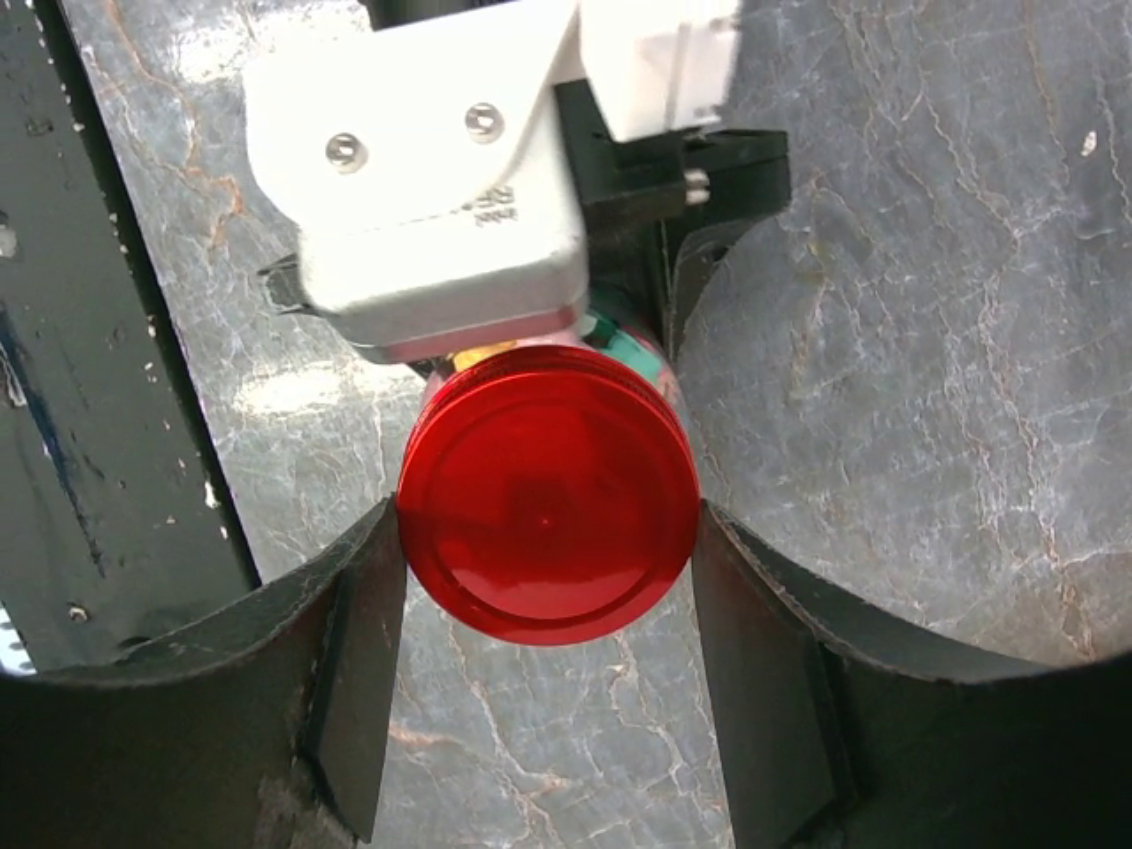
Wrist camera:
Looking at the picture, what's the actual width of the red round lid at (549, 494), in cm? Roughly 6.2 cm.
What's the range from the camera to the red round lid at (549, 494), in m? Estimated at 0.144 m.
